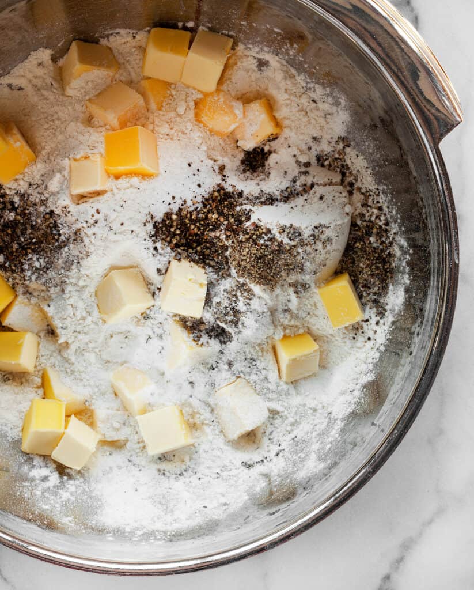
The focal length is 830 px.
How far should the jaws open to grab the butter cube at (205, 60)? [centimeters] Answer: 1.2
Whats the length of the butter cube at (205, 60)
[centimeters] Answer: 1.9
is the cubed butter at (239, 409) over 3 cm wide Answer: No.
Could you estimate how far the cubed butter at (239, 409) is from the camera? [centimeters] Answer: 27.3
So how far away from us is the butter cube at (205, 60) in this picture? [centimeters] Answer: 26.0
